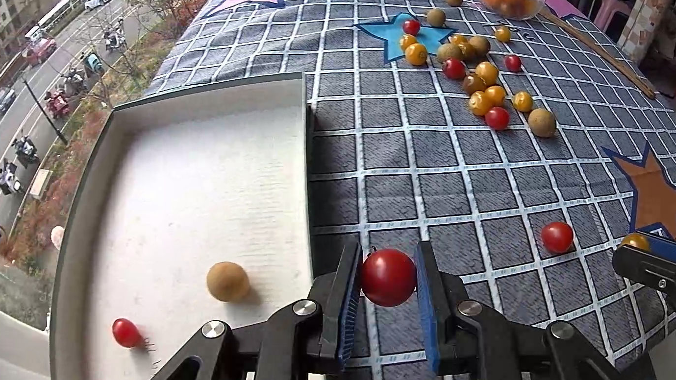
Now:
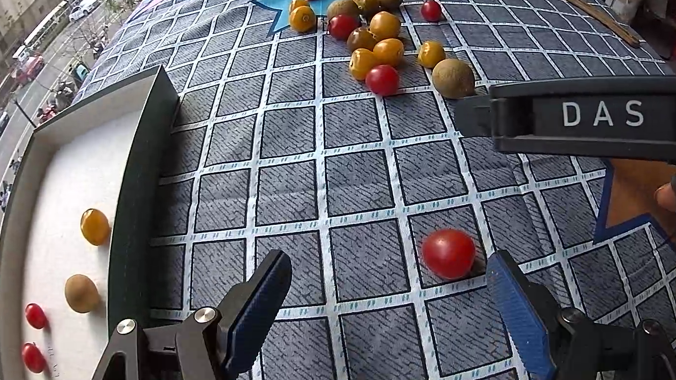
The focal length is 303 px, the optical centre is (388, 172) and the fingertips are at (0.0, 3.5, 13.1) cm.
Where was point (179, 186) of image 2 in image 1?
[339, 183]
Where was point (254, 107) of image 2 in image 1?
[398, 125]
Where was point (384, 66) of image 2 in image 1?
[498, 108]
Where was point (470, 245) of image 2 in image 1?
[571, 231]
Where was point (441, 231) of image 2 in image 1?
[551, 223]
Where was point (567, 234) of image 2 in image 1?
[614, 230]
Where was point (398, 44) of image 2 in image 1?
[502, 91]
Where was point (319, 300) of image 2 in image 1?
[481, 269]
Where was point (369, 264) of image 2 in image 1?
[509, 244]
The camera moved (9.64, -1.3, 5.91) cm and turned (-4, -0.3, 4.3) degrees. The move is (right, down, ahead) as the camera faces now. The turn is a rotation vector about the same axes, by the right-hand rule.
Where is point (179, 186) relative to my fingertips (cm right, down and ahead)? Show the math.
In image 1: (339, 183)
Lens distortion: too large to triangulate
Depth ≈ 15.4 cm
Right of the camera ≈ -12.9 cm
Down from the camera ≈ 0.9 cm
From the fingertips = (right, down, depth) − fingertips = (-12.9, 0.9, 15.4) − (0.0, 3.5, 13.1) = (-12.9, -2.6, 2.3) cm
Would closing now pinch that exact spot? no
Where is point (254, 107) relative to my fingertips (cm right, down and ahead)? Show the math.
In image 1: (398, 125)
Lens distortion: too large to triangulate
Depth ≈ 18.7 cm
Right of the camera ≈ -9.1 cm
Down from the camera ≈ -4.4 cm
From the fingertips = (right, down, depth) − fingertips = (-9.1, -4.4, 18.7) − (0.0, 3.5, 13.1) = (-9.1, -7.9, 5.6) cm
Would closing now pinch that exact spot? no
